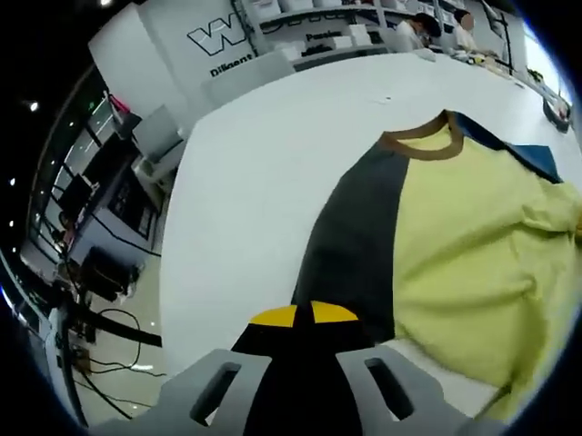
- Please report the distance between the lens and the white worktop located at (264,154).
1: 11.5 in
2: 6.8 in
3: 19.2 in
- 1
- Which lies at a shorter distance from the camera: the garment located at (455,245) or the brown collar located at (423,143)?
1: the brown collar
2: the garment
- 2
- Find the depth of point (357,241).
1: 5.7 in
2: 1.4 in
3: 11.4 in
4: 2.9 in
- 1
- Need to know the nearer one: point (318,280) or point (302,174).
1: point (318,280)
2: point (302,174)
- 1
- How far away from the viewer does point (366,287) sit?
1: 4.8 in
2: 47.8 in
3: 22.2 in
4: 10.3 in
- 1
